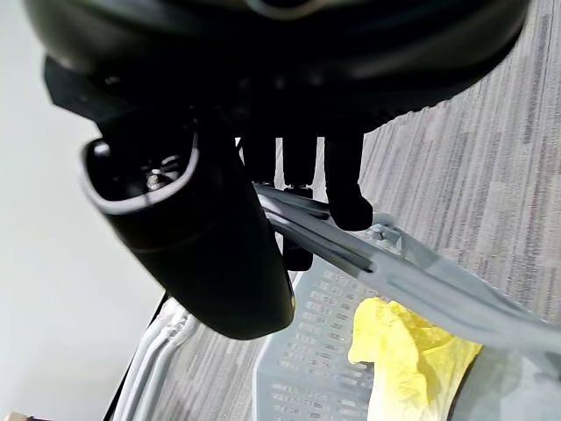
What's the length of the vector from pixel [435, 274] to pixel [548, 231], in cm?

63.6 cm

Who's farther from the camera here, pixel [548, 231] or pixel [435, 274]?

Pixel [548, 231]

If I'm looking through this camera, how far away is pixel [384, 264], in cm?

9.7 cm

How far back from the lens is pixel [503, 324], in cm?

9.9 cm

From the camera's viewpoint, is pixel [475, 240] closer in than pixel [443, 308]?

No

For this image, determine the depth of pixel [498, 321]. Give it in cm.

9.9 cm

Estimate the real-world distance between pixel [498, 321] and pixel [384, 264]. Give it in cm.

4.9 cm

